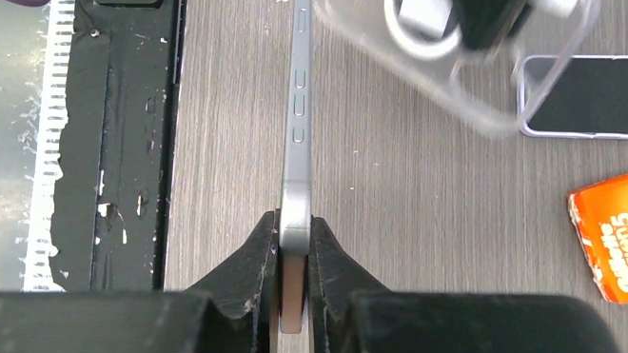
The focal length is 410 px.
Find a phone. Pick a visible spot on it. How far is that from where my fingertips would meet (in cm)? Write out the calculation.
Where the fingertips would meet: at (294, 223), depth ≈ 14.9 cm
Phone: at (621, 96), depth ≈ 37.1 cm
Ahead = object depth − fingertip depth = 37.1 − 14.9 = 22.2 cm
Right of the fingertips ≈ 29.4 cm
Down from the fingertips ≈ -9.0 cm
Total distance = √(ahead² + right² + down²) = √(22.2² + 29.4² + (-9.0)²) = 37.9 cm
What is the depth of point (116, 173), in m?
0.40
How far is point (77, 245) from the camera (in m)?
0.39
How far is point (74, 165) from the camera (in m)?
0.40
